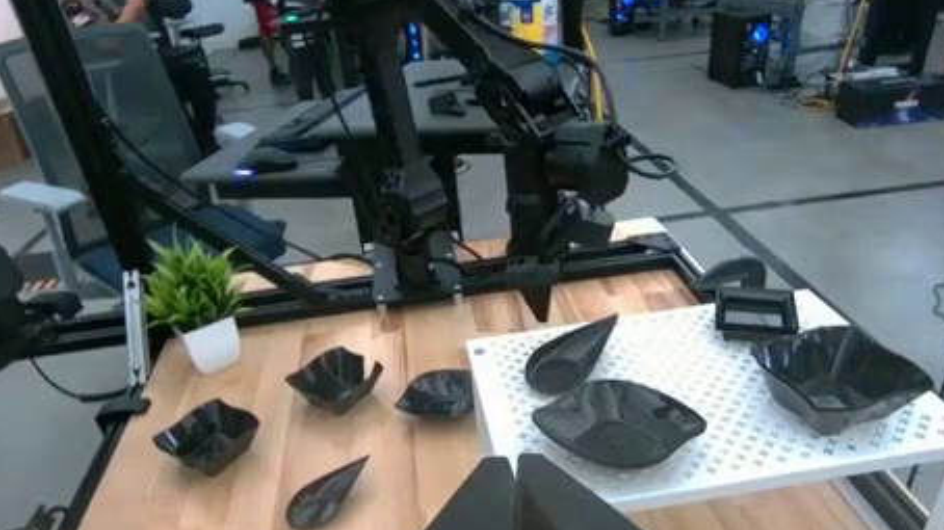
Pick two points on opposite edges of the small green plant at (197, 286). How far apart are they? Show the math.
True span: about 10.3 cm
Edges: (149, 284), (240, 289)
Span in pixels = sqrt((240 - 149)^2 + (289 - 284)^2) = 91 px
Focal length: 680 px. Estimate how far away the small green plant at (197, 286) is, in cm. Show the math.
Distance = focal length * true span / span in pixels = 680 * 10.3 / 91 = 77.0 cm
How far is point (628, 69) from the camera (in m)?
5.464
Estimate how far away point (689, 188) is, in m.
3.330
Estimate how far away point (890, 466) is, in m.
0.441
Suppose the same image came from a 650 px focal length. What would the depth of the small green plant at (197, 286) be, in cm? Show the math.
Distance = focal length * true span / span in pixels = 650 * 10.3 / 91 = 73.6 cm
